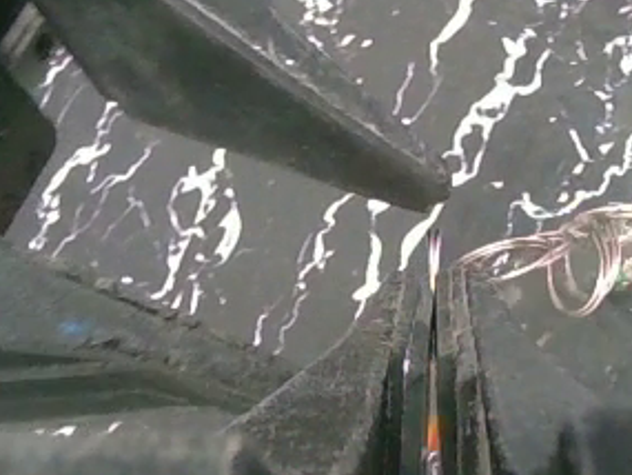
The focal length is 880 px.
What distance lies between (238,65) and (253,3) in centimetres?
1.0

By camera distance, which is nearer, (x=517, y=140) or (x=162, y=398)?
(x=162, y=398)

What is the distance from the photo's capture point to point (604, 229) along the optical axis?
36.8 centimetres

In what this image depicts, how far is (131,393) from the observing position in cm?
15.0

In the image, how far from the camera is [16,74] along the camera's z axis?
0.166 metres

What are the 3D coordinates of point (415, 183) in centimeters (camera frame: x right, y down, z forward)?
(1.8, -1.0, 15.4)

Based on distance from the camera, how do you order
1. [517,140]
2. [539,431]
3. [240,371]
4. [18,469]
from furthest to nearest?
1. [517,140]
2. [240,371]
3. [539,431]
4. [18,469]

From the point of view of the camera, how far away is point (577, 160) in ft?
1.253

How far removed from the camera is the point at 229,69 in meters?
0.144

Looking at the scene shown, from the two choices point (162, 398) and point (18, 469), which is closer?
point (18, 469)

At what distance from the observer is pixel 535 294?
0.376 metres

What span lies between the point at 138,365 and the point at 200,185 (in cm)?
35.8

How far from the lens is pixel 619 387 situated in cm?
34.9

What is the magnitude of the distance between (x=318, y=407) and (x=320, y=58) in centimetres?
7.1

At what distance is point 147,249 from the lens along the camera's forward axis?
0.487m

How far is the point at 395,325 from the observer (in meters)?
0.116

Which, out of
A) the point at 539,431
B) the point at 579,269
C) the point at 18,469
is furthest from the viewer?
the point at 579,269

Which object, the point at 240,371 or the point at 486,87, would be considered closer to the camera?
the point at 240,371

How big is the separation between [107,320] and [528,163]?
300mm

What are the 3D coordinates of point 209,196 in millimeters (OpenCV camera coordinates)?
(-55, -22, 477)

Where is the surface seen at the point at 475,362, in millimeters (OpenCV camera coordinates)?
(18, 14, 98)

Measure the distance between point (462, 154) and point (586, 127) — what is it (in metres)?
0.061

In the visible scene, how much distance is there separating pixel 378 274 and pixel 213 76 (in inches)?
10.87
